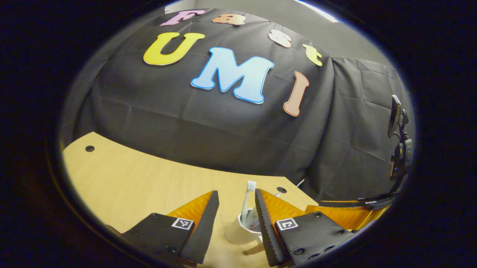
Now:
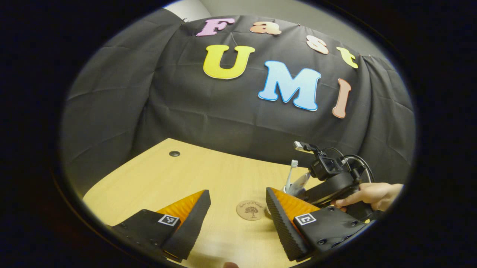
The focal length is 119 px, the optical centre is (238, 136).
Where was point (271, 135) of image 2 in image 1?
[202, 132]
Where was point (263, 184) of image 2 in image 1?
[176, 198]
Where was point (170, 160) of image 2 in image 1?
[84, 155]
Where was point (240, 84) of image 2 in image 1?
[175, 71]
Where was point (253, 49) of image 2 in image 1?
[203, 36]
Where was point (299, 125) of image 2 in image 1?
[238, 121]
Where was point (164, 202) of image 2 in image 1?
out of view
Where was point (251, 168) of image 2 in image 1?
[166, 174]
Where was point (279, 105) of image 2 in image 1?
[215, 95]
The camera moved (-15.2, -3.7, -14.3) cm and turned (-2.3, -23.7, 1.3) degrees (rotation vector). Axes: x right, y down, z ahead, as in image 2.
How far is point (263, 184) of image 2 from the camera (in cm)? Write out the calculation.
Same point in image 1: (176, 198)
Lens distortion: too large to triangulate
Depth by eye: about 45.0 cm
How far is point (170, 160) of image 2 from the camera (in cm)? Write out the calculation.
Same point in image 1: (84, 155)
Lens distortion: too large to triangulate
Depth by eye: about 46.8 cm
